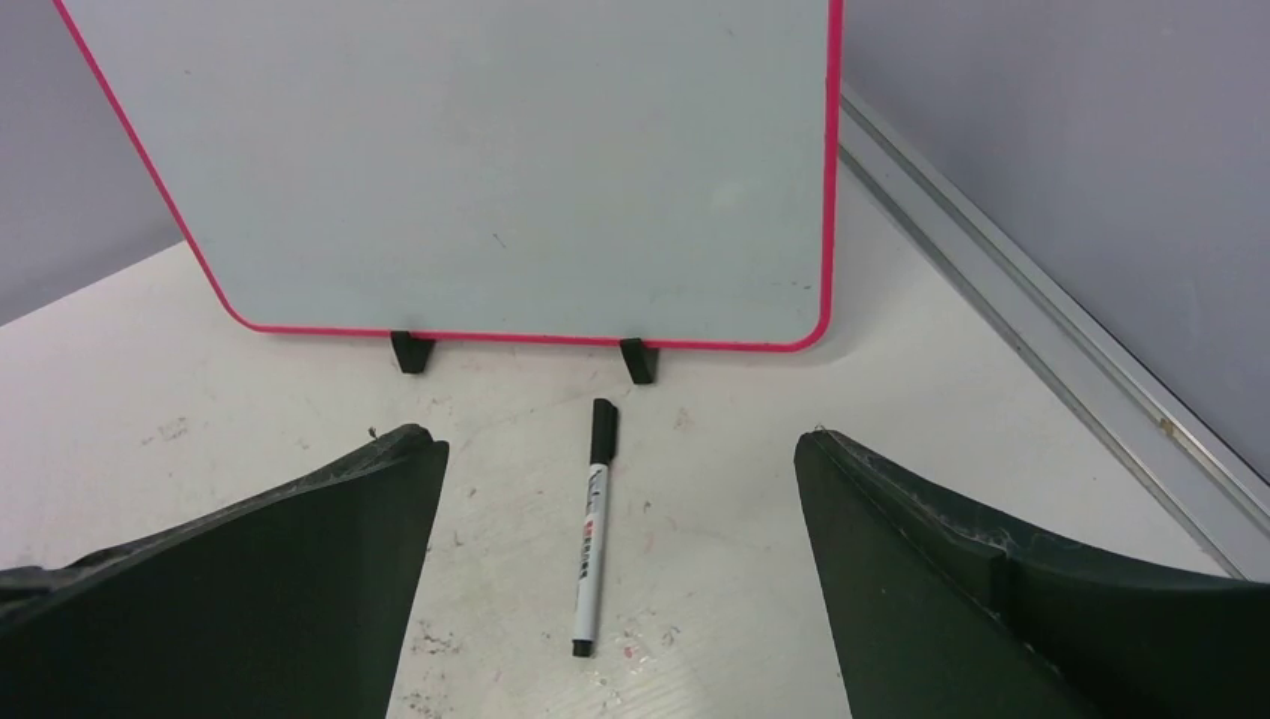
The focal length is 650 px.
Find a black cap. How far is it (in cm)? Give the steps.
Position in the image: (601, 411)
Opposite edges: (602, 464), (606, 401)
Apparent size = sqrt((606 - 602)**2 + (464 - 401)**2) = 63 px
Actual size ~ 3.8 cm
Depth = focal length * actual size / apparent size = 650 * 3.8 / 63 = 39.2 cm
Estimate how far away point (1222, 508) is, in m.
0.305
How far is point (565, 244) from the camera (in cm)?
36.6
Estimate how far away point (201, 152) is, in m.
0.389
